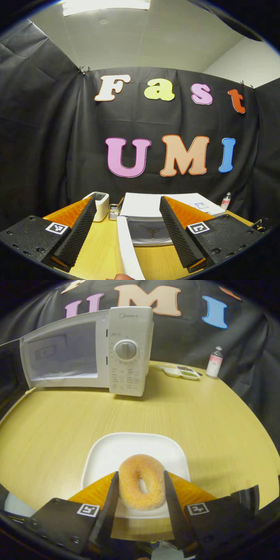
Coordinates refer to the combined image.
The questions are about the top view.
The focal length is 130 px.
Say whether point (x=53, y=100) sits closer to the lens than point (x=64, y=100) does. (yes/no) yes
From this vantage point, how far off is point (x=120, y=120)? roughly 0.864 m
camera to point (x=186, y=104) longer than camera to point (x=149, y=56)? (yes/no) no
For this image, determine the depth of point (x=100, y=138). roughly 0.852 m
Estimate how far from the lens point (x=118, y=183) is. roughly 0.795 m
